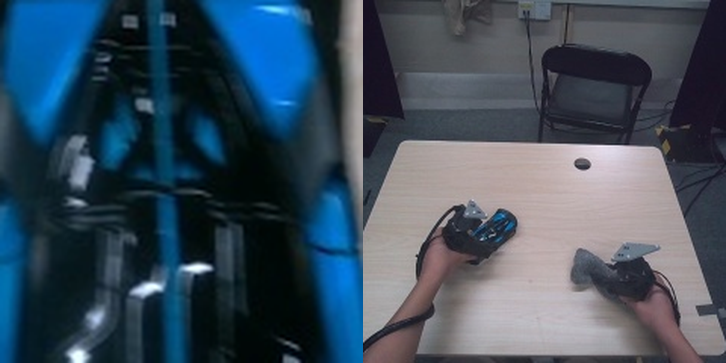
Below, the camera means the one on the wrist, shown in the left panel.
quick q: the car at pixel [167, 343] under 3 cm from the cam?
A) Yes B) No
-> B
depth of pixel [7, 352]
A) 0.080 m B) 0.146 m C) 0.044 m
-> A
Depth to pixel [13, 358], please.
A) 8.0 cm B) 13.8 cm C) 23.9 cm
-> A
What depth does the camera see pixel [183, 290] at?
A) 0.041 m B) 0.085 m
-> B
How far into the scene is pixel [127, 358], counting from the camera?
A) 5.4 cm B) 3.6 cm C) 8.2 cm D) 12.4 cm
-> C
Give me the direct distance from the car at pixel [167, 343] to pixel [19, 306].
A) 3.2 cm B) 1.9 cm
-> B
